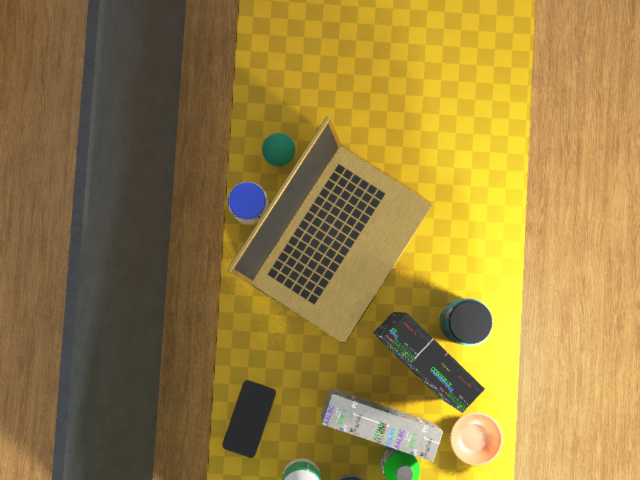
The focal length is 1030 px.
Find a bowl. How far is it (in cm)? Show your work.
Location: (476, 438)
Endpoints: (477, 412), (477, 464)
Size in the image = 464 - 412 = 52 px
Real size ≈ 10.1 cm
Distance from the camera = focal length · real size / size in the image = 1030 · 10.1 / 52 = 200.1 cm
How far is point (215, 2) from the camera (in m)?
3.03
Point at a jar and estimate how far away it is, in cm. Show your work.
Location: (248, 202)
Endpoints: (236, 218), (258, 185)
Size in the image = √((258 - 236)² + (218 - 185)²) = 40 px
Real size ≈ 7.6 cm
Distance from the camera = focal length · real size / size in the image = 1030 · 7.6 / 40 = 195.7 cm
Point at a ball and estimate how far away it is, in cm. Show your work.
Location: (278, 149)
Endpoints: (267, 138), (290, 161)
Size in the image = √((290 - 267)² + (161 - 138)²) = 33 px
Real size ≈ 6.4 cm
Distance from the camera = focal length · real size / size in the image = 1030 · 6.4 / 33 = 199.8 cm
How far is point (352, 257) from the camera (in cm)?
204.4
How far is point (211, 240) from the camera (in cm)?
298.3
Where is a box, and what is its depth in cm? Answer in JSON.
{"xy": [429, 360], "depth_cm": 176.9}
